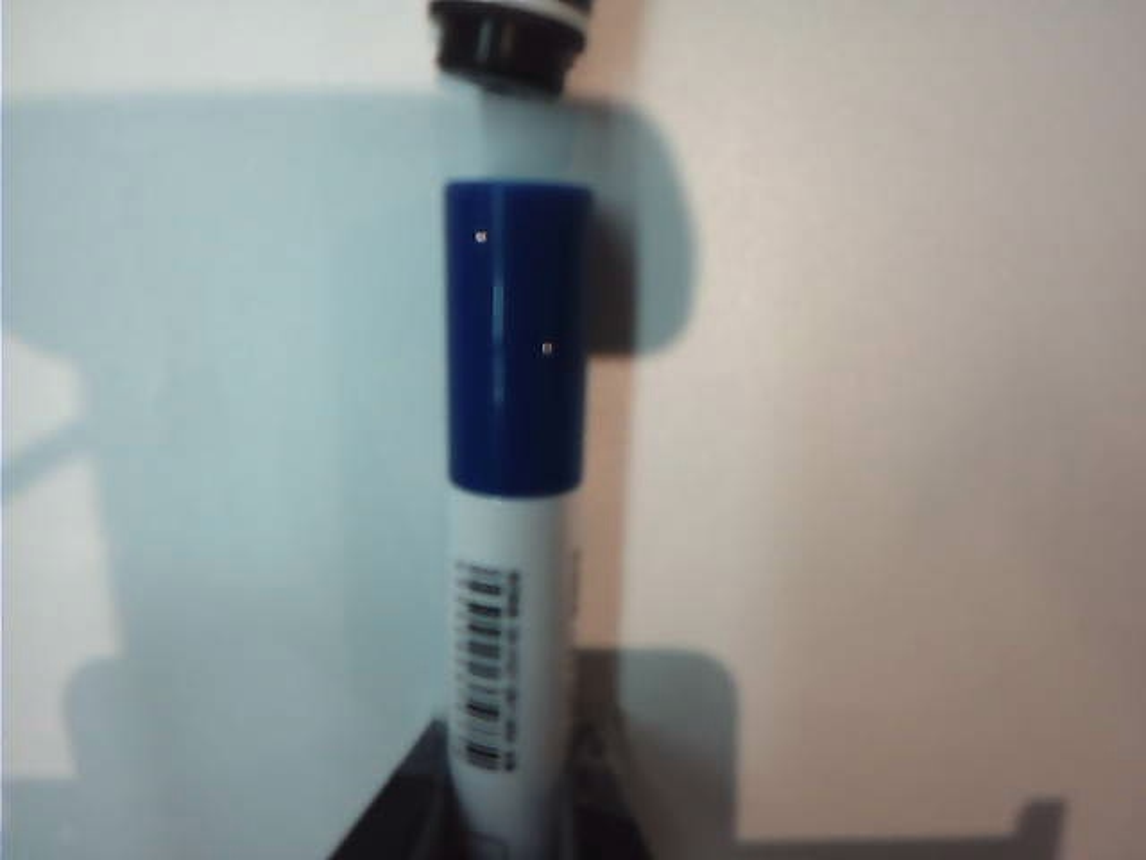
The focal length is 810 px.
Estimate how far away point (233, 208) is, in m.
0.091
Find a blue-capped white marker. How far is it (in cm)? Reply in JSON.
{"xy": [514, 233], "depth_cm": 7.4}
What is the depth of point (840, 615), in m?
0.104
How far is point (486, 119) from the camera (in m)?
0.089
